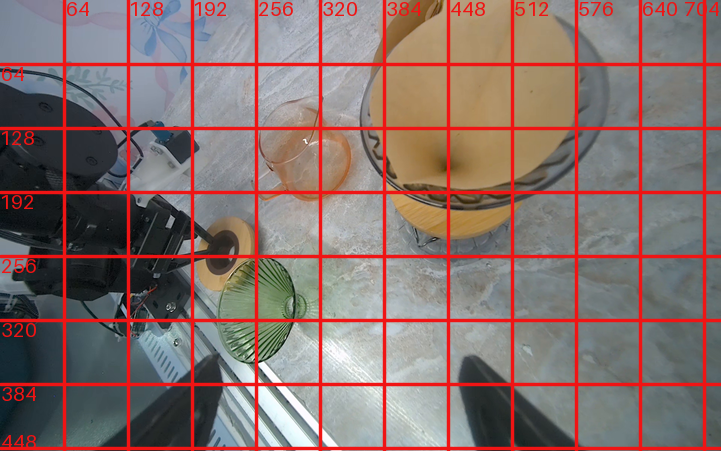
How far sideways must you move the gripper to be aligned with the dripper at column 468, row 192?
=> Best guess: 6.0 centimeters to the right.
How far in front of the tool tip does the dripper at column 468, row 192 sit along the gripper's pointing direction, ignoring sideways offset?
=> Around 4.9 centimeters to go.
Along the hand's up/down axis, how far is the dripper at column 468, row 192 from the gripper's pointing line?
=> That's 4.7 centimeters up, gripper frame.
